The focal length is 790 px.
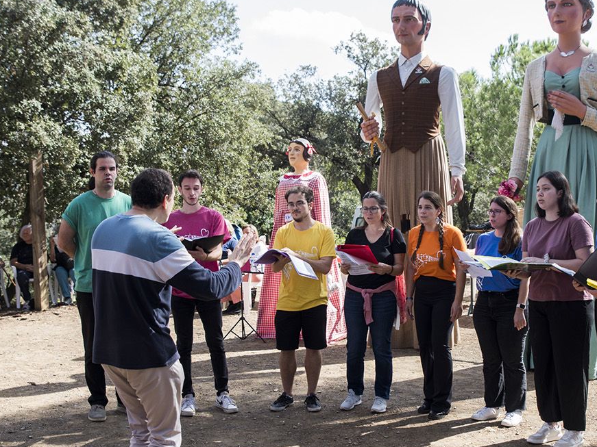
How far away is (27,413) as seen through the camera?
6433mm

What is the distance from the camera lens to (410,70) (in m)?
7.38

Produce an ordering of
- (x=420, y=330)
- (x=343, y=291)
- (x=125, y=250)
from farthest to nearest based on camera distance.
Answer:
(x=343, y=291) > (x=420, y=330) > (x=125, y=250)

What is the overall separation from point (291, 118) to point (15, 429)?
24425 mm

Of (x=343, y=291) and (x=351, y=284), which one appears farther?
(x=343, y=291)

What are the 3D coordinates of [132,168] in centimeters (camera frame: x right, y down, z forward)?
(-358, -118, 1773)

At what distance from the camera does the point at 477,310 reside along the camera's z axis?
554 cm

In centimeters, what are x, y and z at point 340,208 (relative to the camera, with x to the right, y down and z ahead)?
(170, -60, 3184)

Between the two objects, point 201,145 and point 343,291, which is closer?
point 343,291

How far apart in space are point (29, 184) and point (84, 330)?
8.62 m

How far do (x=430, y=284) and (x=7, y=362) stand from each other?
16.9ft

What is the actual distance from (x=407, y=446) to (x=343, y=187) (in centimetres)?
2487

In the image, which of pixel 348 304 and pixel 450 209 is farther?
pixel 450 209

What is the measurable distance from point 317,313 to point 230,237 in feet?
3.99

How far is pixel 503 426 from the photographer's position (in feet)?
18.1

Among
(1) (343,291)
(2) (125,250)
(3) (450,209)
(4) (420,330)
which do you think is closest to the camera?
(2) (125,250)

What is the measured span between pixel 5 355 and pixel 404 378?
472 cm

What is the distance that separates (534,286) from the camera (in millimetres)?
4891

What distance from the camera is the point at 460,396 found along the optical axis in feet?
21.4

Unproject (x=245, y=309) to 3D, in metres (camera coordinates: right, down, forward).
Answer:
(-0.71, 1.17, 10.75)

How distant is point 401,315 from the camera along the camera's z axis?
673cm

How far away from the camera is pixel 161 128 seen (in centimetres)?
2055

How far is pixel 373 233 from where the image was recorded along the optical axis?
6.05 metres
